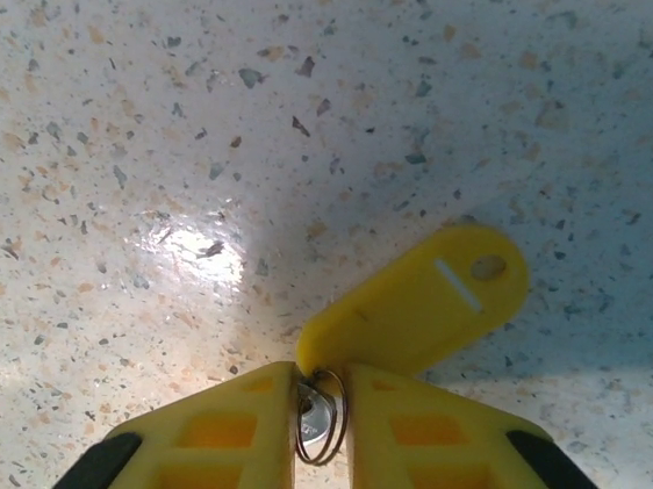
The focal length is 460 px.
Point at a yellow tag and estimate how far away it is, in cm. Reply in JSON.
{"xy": [417, 307], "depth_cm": 8.4}
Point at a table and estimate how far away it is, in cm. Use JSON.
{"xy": [174, 107], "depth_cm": 8.2}
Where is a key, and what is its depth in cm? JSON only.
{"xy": [310, 431], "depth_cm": 9.6}
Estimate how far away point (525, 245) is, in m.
0.081
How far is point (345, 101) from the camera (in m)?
0.078
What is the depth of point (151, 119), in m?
0.083
